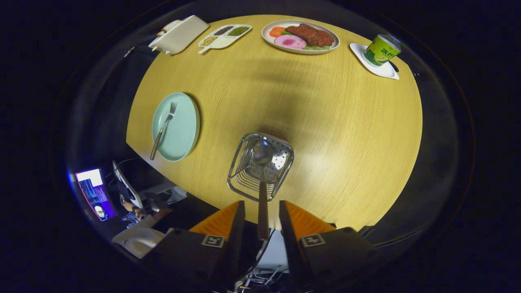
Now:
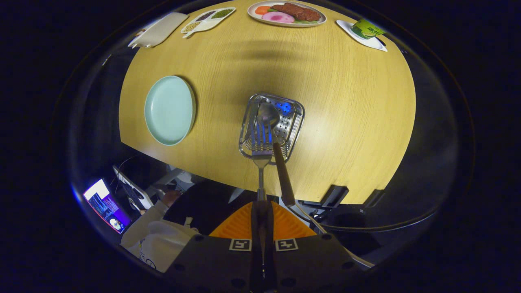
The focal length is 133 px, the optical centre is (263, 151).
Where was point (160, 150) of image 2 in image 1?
[160, 162]
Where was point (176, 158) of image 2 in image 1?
[174, 174]
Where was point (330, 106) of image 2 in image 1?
[328, 146]
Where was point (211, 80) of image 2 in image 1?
[217, 106]
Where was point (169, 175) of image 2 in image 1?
[166, 184]
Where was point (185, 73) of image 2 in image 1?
[195, 92]
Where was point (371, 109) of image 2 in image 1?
[371, 149]
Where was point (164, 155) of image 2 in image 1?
[163, 168]
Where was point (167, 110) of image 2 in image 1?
[172, 126]
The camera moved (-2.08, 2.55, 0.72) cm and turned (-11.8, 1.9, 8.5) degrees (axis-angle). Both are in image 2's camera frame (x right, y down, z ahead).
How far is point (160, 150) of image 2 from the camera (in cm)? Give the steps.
Same point in image 1: (160, 162)
Lens distortion: too large to triangulate
Estimated depth ≈ 34.6 cm
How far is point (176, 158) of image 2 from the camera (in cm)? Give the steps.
Same point in image 1: (174, 174)
Lens distortion: too large to triangulate
Estimated depth ≈ 34.7 cm
